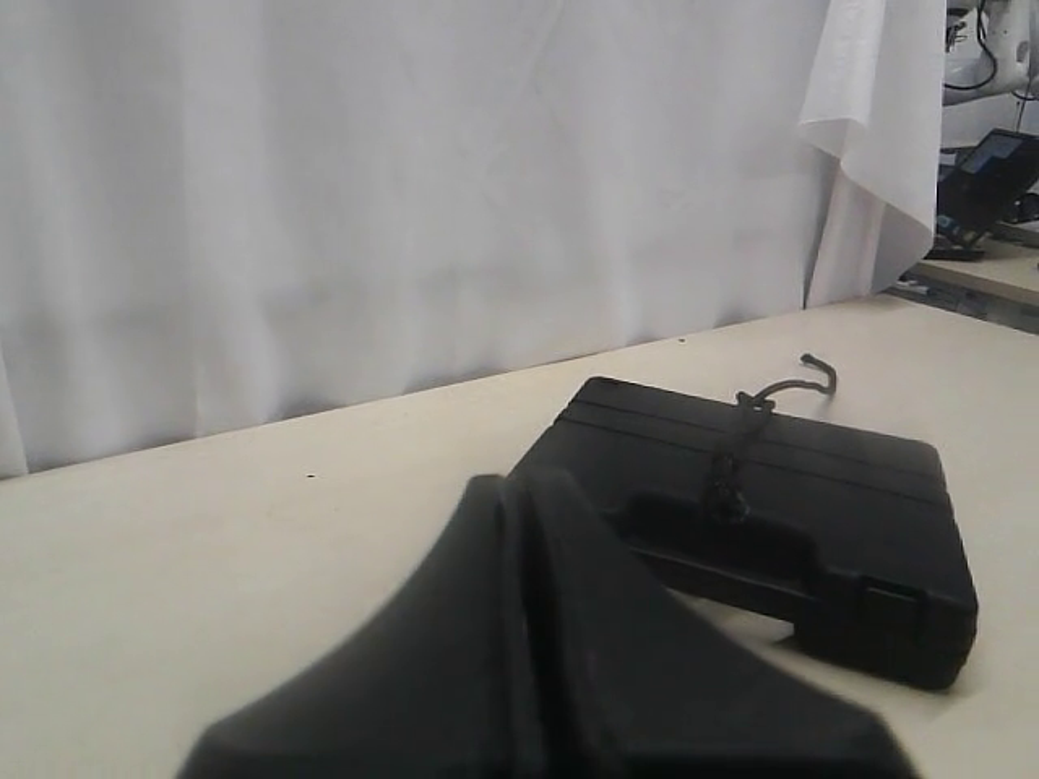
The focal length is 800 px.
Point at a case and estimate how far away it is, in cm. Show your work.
Position in the image: (814, 503)
Edge pixels: (530, 448), (971, 580)
Span in the image = √((971 - 530)² + (580 - 448)²) = 460 px
True span ≈ 26.8 cm
Depth = focal length · true span / span in the image = 800 · 26.8 / 460 = 46.6 cm
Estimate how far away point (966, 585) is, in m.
0.43
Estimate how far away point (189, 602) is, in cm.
47.5
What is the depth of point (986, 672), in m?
0.45
